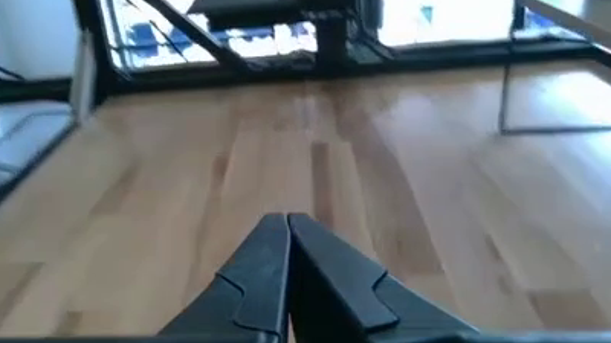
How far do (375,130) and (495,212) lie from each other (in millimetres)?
192

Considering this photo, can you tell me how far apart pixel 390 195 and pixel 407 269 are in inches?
3.96

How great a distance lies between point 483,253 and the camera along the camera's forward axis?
375mm

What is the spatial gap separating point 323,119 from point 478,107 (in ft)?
0.610

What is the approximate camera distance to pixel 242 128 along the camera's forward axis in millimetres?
609

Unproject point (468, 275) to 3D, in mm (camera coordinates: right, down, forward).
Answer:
(109, 70, 356)

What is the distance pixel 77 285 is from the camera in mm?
357

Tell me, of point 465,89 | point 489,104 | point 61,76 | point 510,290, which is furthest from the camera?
point 61,76

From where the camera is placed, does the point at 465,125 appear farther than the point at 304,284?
Yes

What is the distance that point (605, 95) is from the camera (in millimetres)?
627

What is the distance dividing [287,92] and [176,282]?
0.413m

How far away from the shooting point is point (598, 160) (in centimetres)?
48.6

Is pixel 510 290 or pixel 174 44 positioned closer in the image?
pixel 510 290

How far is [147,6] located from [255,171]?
0.402 metres

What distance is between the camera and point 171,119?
0.651 m

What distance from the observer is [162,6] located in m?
0.709

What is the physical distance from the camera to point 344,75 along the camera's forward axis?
76.1cm

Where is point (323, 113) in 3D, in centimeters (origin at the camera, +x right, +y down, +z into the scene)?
(2.1, -7.4, 63.3)

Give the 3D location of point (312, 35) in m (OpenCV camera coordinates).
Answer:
(0.009, -0.216, 0.784)

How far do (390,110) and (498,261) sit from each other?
0.976 ft

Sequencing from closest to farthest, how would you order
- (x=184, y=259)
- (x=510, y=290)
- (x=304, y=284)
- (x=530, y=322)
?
1. (x=304, y=284)
2. (x=530, y=322)
3. (x=510, y=290)
4. (x=184, y=259)

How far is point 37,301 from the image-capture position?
34.3cm

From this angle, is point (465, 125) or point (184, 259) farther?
point (465, 125)
